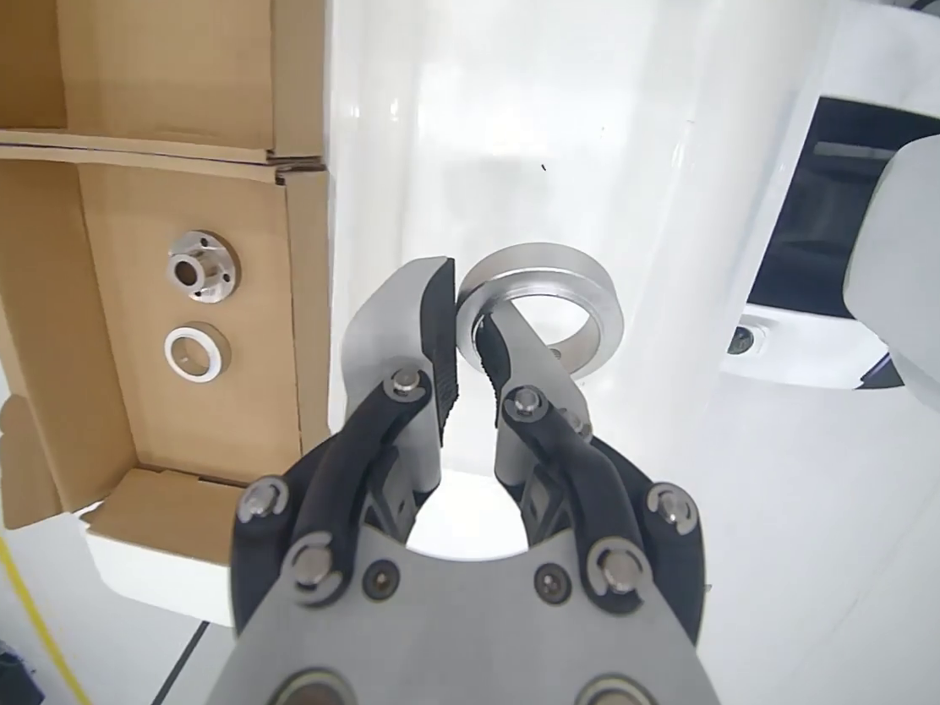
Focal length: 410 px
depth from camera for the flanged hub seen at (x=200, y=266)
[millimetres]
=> The distance from the camera to the flanged hub seen at (x=200, y=266) is 285 millimetres.
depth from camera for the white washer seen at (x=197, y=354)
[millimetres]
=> The distance from the camera to the white washer seen at (x=197, y=354) is 335 millimetres.
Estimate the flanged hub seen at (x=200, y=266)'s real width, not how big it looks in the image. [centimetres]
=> The physical width of the flanged hub seen at (x=200, y=266) comes out to 5.7 centimetres.
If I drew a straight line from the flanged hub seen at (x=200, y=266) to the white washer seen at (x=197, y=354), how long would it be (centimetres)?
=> Taking depth into account, the flanged hub seen at (x=200, y=266) and the white washer seen at (x=197, y=354) are 9.4 centimetres apart.
